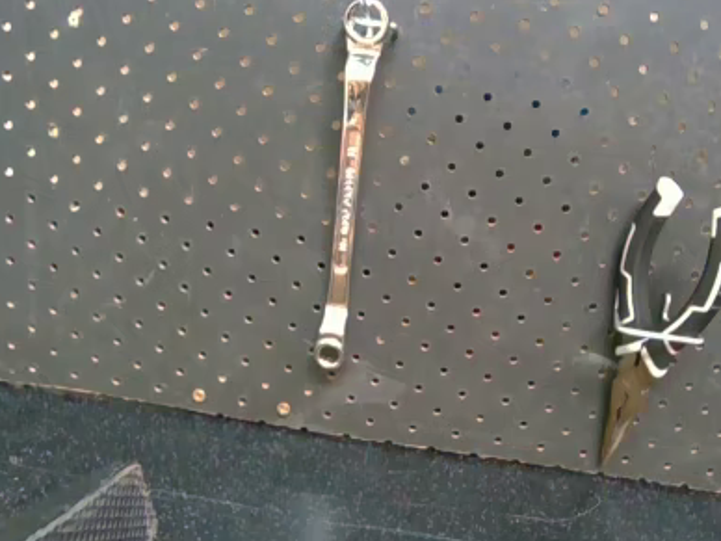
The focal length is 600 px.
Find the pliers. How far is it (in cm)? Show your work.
Location: (640, 326)
Edge pixels: (613, 313), (701, 343)
Size in pixels = √((701 − 613)² + (343 − 313)²) = 93 px
True size ≈ 4.7 cm
Distance from the camera = focal length × true size / size in pixels = 600 × 4.7 / 93 = 30.3 cm
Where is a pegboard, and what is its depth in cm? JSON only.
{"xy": [95, 77], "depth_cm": 32.2}
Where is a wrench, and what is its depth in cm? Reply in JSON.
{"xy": [368, 23], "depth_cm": 30.4}
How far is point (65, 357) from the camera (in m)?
0.361
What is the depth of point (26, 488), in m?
0.301
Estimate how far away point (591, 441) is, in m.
0.360
